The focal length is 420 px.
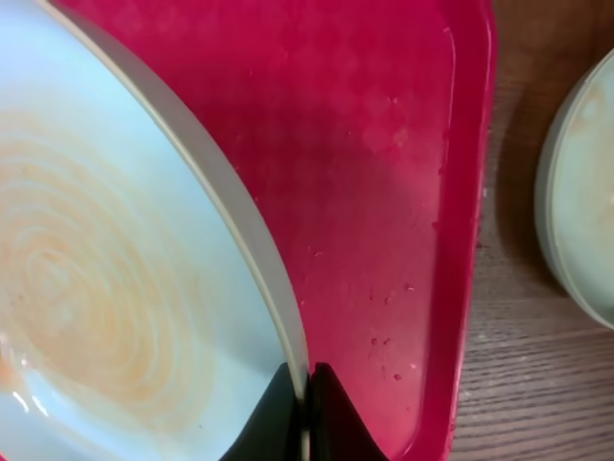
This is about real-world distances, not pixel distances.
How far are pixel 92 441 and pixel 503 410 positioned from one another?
237mm

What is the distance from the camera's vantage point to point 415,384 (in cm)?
24.3

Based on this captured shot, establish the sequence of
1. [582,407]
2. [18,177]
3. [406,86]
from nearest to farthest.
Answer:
[18,177], [406,86], [582,407]

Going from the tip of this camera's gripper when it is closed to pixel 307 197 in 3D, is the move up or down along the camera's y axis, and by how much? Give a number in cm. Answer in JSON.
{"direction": "up", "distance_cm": 5.1}

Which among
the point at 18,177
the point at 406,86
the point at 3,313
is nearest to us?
the point at 18,177

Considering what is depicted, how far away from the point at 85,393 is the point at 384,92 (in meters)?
0.183

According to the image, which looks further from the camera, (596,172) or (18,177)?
(596,172)

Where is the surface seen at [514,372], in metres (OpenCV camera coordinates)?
(0.130, 0.089, 0.260)

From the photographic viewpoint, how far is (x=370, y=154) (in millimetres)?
215

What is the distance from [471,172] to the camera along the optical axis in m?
0.217

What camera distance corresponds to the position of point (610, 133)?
24.1cm

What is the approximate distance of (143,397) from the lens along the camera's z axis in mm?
124

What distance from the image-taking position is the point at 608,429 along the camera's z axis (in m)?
0.285

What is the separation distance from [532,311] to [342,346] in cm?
12.4

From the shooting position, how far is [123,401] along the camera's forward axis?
12.7 centimetres

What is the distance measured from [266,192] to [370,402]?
0.439 ft

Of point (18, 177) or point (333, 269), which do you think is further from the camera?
point (333, 269)

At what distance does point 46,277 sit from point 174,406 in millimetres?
52

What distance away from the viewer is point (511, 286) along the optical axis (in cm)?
24.9

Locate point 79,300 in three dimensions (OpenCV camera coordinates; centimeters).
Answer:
(-6.5, 2.0, 11.7)

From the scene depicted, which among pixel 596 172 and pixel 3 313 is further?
pixel 596 172

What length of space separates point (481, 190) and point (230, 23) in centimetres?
14.9

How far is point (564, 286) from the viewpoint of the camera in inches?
9.38

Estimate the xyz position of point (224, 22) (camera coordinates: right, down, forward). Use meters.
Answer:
(-0.038, -0.096, 0.189)

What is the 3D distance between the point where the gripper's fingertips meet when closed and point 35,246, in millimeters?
82

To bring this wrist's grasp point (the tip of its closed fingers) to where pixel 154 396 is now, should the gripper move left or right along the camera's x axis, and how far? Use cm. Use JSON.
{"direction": "left", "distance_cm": 4.4}

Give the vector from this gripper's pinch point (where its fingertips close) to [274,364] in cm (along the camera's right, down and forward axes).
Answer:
(-0.7, -0.2, 0.5)
